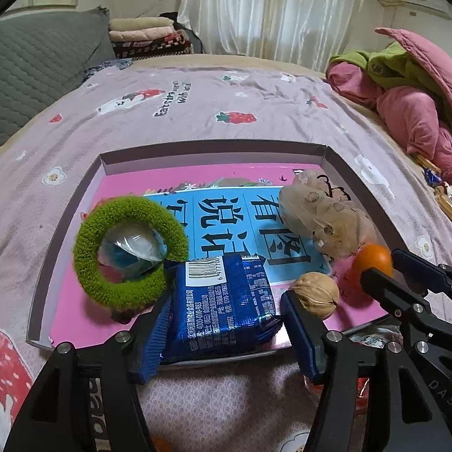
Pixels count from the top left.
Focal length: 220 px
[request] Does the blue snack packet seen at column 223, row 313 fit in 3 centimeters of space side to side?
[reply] nope
